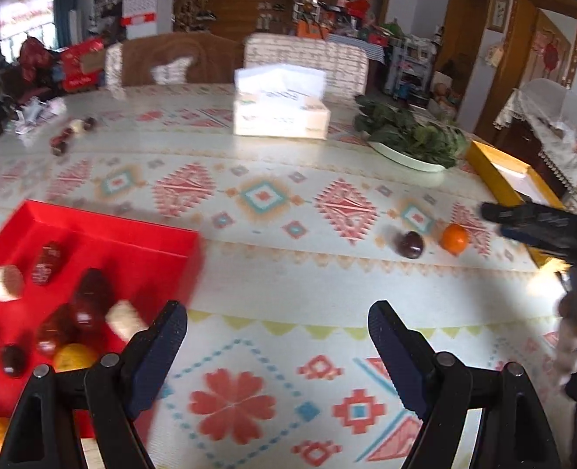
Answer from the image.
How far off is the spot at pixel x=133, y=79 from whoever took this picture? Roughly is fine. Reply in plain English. The spot at pixel x=133, y=79 lies at roughly 69 cm from the camera.
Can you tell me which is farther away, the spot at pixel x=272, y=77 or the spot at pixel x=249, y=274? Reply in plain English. Seen from the camera, of the spot at pixel x=272, y=77 and the spot at pixel x=249, y=274 the further one is the spot at pixel x=272, y=77.
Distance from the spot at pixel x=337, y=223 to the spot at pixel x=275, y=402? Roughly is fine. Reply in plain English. In the real scene, the spot at pixel x=275, y=402 and the spot at pixel x=337, y=223 are separated by 18 cm, point to point.
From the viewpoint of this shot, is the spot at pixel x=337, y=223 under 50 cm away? yes
